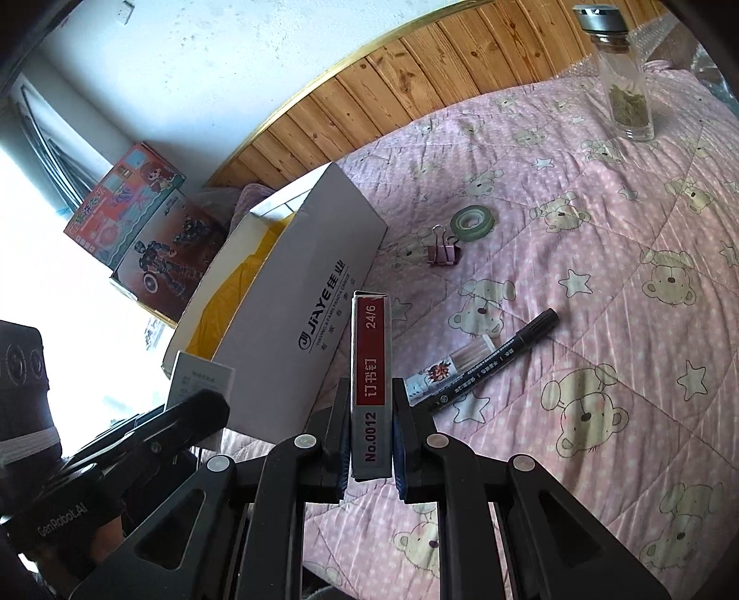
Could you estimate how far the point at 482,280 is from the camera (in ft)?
0.789

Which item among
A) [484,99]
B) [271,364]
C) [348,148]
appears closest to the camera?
[271,364]

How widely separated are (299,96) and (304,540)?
850mm

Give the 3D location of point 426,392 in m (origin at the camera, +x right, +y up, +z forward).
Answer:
(0.045, -0.062, 0.214)

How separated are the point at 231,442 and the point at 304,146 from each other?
75.1 centimetres

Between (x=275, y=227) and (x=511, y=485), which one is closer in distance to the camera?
(x=511, y=485)

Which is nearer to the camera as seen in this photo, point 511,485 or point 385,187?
point 511,485

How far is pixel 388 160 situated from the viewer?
0.512m

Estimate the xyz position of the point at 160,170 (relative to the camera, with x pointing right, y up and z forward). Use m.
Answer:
(-0.821, 0.564, 0.785)

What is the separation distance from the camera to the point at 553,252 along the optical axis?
0.679 ft

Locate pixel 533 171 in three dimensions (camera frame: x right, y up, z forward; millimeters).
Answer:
(196, 169, 267)

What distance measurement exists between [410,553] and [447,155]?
0.504 m

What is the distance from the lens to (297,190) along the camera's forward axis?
36.2 centimetres

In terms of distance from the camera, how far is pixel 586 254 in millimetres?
186

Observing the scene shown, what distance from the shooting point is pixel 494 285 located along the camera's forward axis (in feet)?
0.760

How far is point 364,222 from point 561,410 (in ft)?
0.962

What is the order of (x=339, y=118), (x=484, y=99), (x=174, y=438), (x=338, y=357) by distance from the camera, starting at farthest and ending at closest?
(x=339, y=118)
(x=484, y=99)
(x=338, y=357)
(x=174, y=438)

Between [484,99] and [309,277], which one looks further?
[484,99]

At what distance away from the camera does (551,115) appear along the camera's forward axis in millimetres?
297

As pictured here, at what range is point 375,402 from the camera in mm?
96

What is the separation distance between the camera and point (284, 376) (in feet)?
0.830

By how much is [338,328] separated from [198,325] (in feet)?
0.793

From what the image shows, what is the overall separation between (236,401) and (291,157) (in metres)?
0.766
